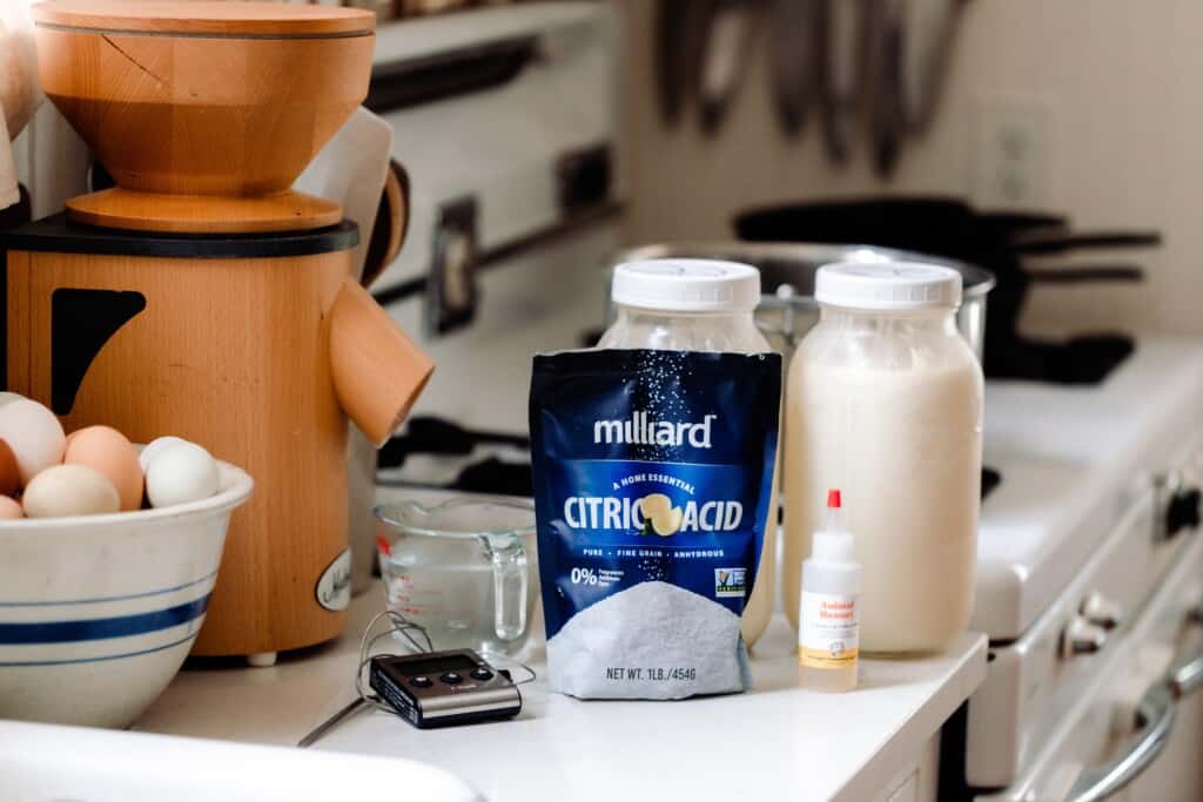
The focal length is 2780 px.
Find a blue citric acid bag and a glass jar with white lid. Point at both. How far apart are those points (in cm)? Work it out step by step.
Blue citric acid bag: at (651, 516), depth ≈ 158.7 cm
Glass jar with white lid: at (891, 446), depth ≈ 164.3 cm
Offset in the image plane ≈ 14.8 cm
Depth offset = 164.3 - 158.7 = 5.6 cm
Total distance = √(offset in the image plane² + depth offset²) = √(14.8² + 5.6²) = 15.8 cm
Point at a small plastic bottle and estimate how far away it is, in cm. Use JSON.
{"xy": [829, 607], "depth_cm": 160.4}
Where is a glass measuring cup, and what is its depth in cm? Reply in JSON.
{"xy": [462, 570], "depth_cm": 165.9}
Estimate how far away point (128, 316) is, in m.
1.601
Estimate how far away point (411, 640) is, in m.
1.676
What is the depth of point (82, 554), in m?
1.453
